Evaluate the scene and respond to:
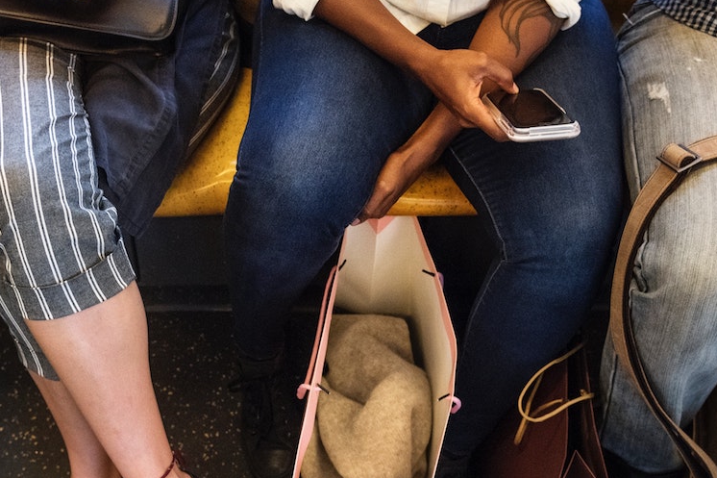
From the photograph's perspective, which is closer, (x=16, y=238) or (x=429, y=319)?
(x=16, y=238)

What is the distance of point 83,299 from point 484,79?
64cm

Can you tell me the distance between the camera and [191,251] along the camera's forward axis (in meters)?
1.58

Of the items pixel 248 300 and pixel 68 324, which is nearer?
pixel 68 324

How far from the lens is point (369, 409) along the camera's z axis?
4.21ft

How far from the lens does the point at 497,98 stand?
1210mm

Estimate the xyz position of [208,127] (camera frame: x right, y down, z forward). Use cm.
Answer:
(-26, -19, 140)

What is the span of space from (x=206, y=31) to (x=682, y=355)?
898 millimetres

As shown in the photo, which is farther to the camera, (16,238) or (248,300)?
(248,300)

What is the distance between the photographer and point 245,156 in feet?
4.02

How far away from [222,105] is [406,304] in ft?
1.54

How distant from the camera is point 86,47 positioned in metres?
1.24

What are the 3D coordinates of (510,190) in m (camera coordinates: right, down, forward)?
(0.22, -0.07, 1.25)

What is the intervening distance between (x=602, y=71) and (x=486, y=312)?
16.7 inches

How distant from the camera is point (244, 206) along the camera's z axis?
122cm

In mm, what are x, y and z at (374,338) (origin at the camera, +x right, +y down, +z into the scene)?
(25, 167, 1403)

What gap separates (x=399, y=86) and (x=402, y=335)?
42cm

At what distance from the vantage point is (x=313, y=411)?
1.14 m

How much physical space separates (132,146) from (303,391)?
438 millimetres

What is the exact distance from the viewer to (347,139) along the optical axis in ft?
4.03

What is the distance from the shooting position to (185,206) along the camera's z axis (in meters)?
1.38
